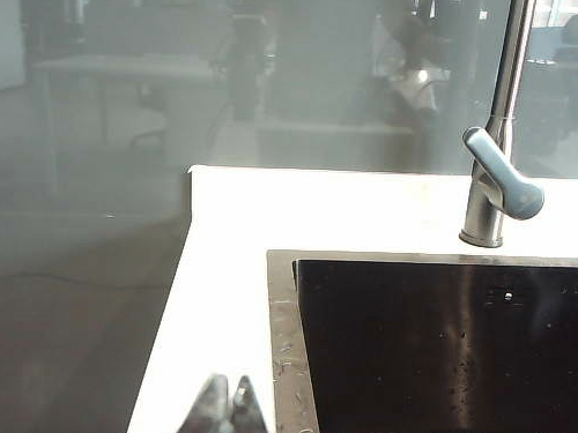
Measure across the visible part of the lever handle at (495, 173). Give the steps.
Real size ≈ 10.1 cm
Endpoints: (462, 139), (534, 214)
Size in the image = sqrt((534 - 462)^2 + (214 - 139)^2) = 104 px
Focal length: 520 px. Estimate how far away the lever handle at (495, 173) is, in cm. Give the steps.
Distance = focal length * real size / size in the image = 520 * 10.1 / 104 = 50.5 cm
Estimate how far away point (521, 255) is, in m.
0.55
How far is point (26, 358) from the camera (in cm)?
70.6
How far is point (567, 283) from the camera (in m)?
0.53
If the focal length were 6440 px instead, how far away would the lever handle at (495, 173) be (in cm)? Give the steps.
Distance = focal length * real size / size in the image = 6440 * 10.1 / 104 = 625.4 cm
